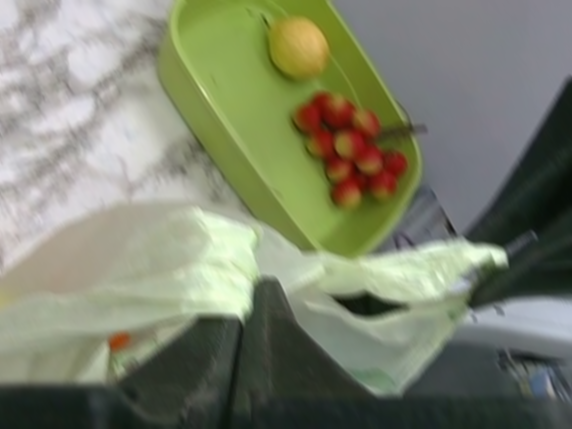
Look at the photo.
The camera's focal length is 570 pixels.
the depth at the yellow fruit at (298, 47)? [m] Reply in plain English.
Along the camera's viewing axis, the yellow fruit at (298, 47) is 0.716 m out.
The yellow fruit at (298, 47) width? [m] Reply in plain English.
From the image, the width of the yellow fruit at (298, 47) is estimated at 0.079 m.
